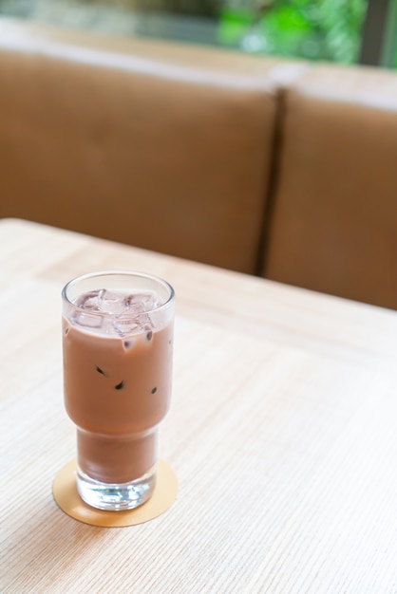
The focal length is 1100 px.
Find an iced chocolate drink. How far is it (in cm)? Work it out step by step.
Location: (118, 380)
Edges: (116, 508), (118, 272)
Span in the image = sqrt((118 - 116)^2 + (508 - 272)^2) = 236 px
Physical span ≈ 15.8 cm
Distance from the camera = focal length * physical span / span in the image = 1100 * 15.8 / 236 = 73.6 cm
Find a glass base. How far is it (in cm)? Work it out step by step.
Location: (116, 491)
Edges: (78, 492), (153, 490)
Span in the image = sqrt((153 - 78)^2 + (492 - 490)^2) = 75 px
Physical span ≈ 5.2 cm
Distance from the camera = focal length * physical span / span in the image = 1100 * 5.2 / 75 = 76.3 cm
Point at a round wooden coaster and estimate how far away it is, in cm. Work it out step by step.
Location: (114, 517)
Edges: (55, 500), (175, 497)
Span in the image = sqrt((175 - 55)^2 + (500 - 497)^2) = 120 px
Physical span ≈ 8.4 cm
Distance from the camera = focal length * physical span / span in the image = 1100 * 8.4 / 120 = 77.0 cm
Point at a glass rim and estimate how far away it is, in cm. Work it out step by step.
Location: (119, 273)
Edges: (62, 289), (173, 288)
Span in the image = sqrt((173 - 62)^2 + (289 - 288)^2) = 111 px
Physical span ≈ 7.7 cm
Distance from the camera = focal length * physical span / span in the image = 1100 * 7.7 / 111 = 76.3 cm
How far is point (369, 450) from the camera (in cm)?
84.6
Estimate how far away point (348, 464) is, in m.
0.827
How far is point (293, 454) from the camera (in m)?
0.834
